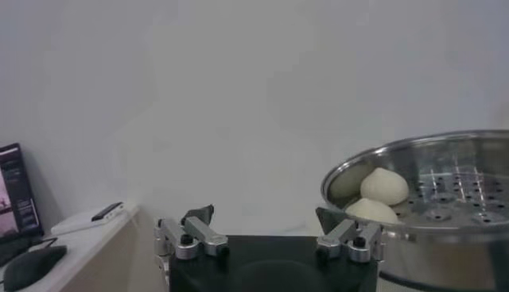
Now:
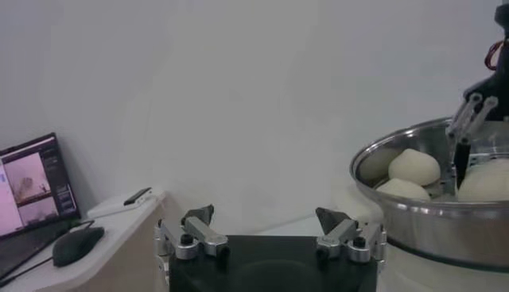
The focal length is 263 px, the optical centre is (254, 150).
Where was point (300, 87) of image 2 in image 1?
[277, 103]
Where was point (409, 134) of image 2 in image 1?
[379, 153]
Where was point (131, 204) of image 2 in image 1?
[99, 220]
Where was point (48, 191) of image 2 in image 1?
[7, 206]
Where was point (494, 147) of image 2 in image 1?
[456, 166]
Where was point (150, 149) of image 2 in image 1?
[123, 162]
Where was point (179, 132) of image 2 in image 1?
[153, 145]
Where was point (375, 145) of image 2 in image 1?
[347, 164]
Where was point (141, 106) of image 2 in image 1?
[114, 118]
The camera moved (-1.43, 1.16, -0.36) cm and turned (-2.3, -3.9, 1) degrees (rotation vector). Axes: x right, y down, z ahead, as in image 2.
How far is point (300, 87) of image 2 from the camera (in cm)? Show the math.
Same point in image 1: (277, 103)
Lens distortion: small
With the camera's turn undone = (277, 103) rotated by (2.3, 3.9, -1) degrees = (295, 91)
Shift in x = 295 - 300 = -5 px, too small to triangulate
Estimated depth ≈ 64.6 cm
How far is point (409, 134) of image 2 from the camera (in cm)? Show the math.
Same point in image 1: (379, 153)
Lens distortion: small
With the camera's turn undone = (379, 153) rotated by (2.3, 3.9, -1) degrees = (402, 140)
Shift in x = 402 - 409 = -7 px, too small to triangulate
Estimated depth ≈ 47.8 cm
